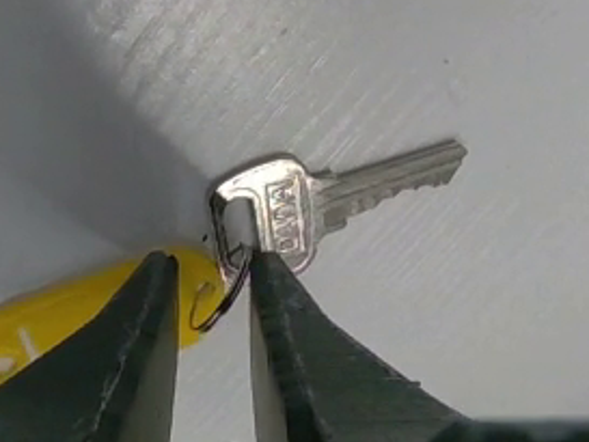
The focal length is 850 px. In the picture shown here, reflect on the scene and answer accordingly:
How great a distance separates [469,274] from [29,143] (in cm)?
10.1

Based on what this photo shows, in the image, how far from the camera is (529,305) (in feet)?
0.658

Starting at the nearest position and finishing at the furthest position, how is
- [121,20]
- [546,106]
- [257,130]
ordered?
1. [121,20]
2. [257,130]
3. [546,106]

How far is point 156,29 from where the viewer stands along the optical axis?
129 mm

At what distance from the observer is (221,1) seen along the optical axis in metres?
0.132

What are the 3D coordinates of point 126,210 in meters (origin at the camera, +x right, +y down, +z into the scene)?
(-0.029, -0.002, 0.143)

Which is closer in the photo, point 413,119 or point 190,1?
point 190,1

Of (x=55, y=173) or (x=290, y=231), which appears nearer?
(x=55, y=173)

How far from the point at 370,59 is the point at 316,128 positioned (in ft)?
0.050

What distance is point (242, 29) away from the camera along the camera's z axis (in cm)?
13.6

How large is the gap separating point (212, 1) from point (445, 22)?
45 mm

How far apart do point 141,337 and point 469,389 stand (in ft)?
0.403

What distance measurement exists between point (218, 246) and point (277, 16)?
43 mm

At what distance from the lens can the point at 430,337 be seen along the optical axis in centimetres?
19.2

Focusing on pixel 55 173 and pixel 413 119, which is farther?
pixel 413 119

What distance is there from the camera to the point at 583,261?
0.201m

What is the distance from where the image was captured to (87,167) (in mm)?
136

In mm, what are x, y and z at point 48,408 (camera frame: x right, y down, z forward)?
(-23, 17, 78)

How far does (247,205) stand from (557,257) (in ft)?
0.267

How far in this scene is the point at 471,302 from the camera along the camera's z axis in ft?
0.630

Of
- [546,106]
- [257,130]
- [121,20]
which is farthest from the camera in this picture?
[546,106]

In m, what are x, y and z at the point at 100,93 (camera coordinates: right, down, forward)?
(-0.031, -0.020, 0.131)

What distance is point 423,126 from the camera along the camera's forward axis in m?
0.162
